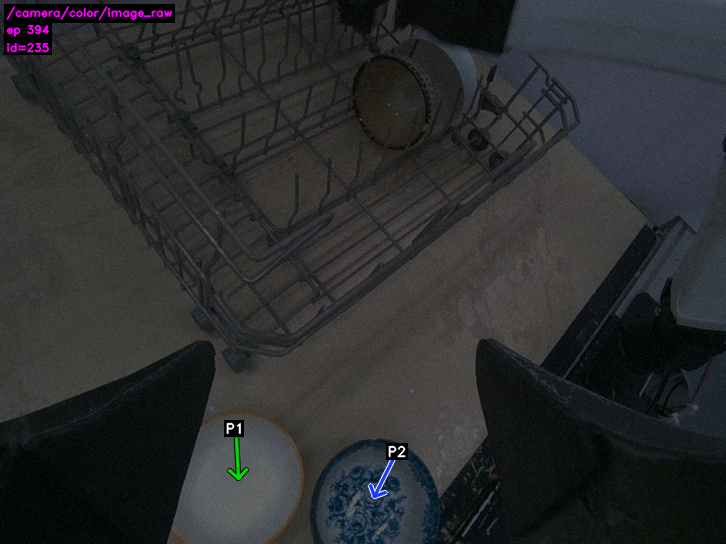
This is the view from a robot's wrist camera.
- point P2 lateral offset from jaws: 1.5 cm to the right
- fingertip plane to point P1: 5.2 cm
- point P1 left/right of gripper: left
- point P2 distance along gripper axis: 4.8 cm
